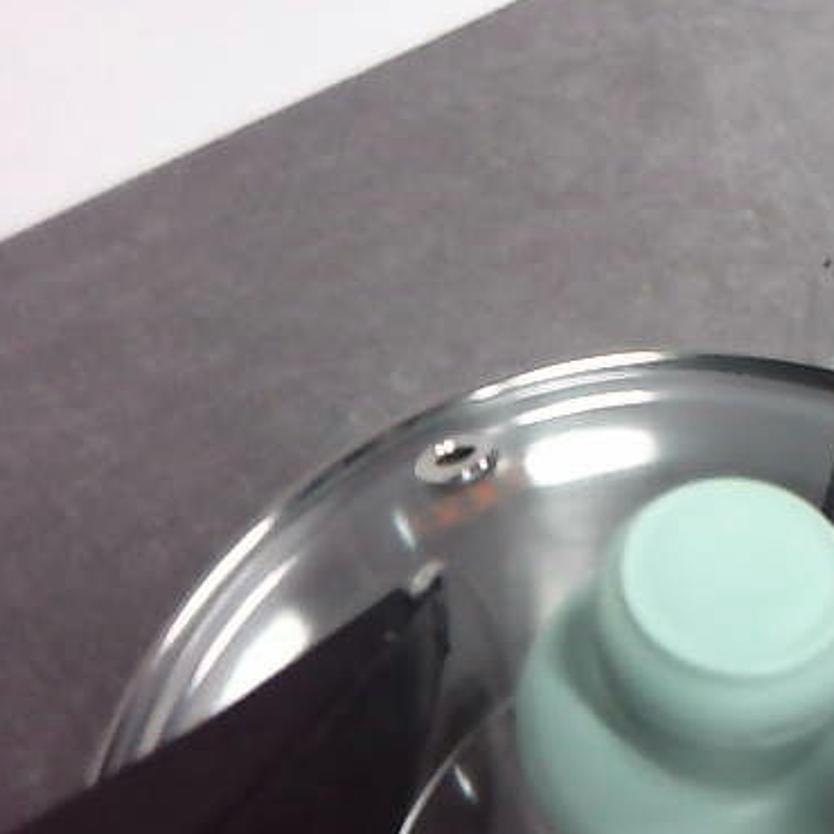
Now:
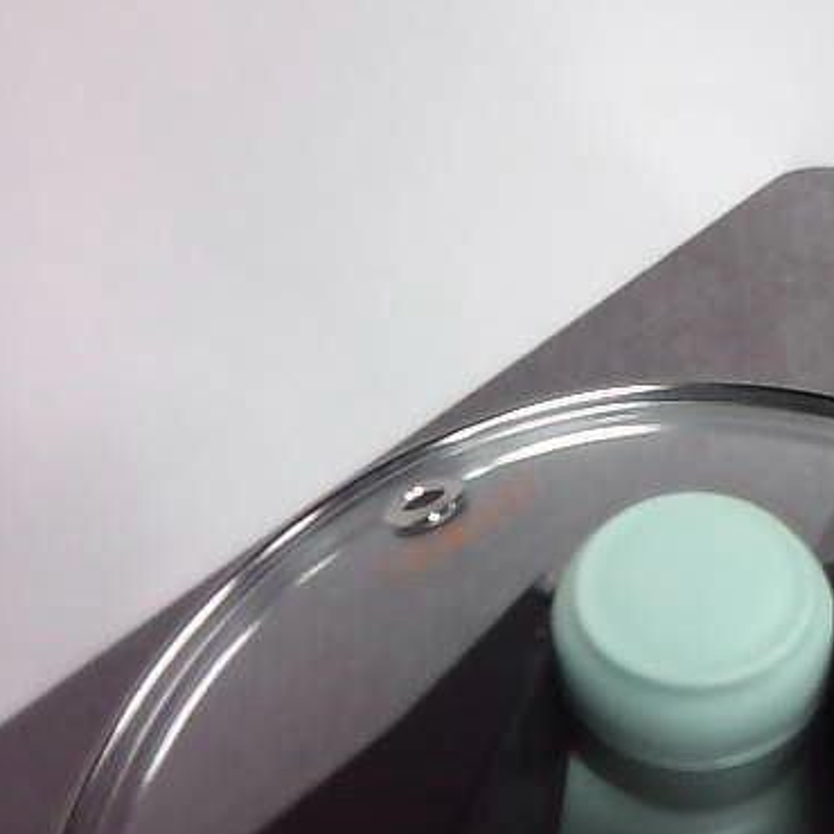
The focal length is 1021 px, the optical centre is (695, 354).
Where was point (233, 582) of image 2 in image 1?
moved
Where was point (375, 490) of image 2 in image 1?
moved
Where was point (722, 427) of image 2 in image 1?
moved
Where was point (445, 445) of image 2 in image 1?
moved
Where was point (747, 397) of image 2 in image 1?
moved
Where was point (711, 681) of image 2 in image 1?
moved
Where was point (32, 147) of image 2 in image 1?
out of view
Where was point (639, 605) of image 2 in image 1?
moved
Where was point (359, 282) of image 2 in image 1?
out of view
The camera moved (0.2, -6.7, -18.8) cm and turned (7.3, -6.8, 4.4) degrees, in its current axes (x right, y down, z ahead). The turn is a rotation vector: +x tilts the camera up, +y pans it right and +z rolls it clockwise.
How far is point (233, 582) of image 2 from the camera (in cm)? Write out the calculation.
In image 1: it moved, so can't triangulate
Estimated depth: about 16.1 cm
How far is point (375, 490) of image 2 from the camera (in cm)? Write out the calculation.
In image 1: it moved, so can't triangulate
Estimated depth: about 17.1 cm
